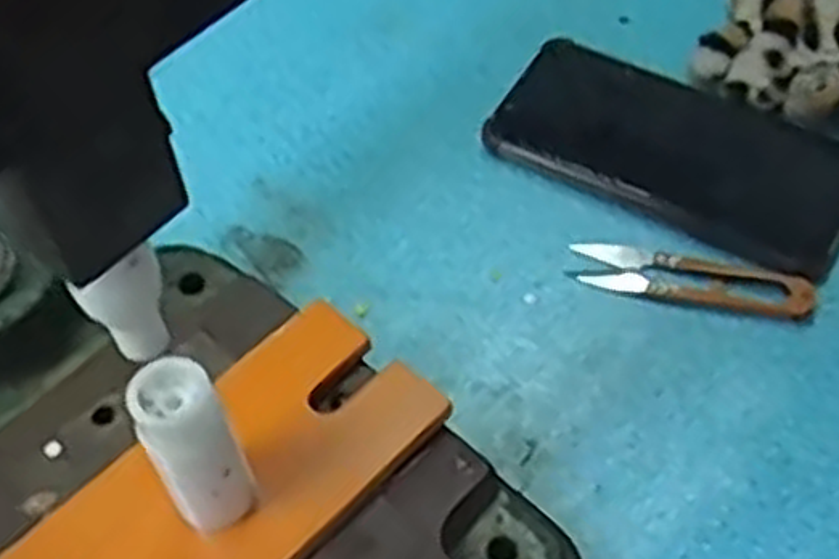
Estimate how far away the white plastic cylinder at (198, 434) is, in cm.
33.9
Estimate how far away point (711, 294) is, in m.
0.474
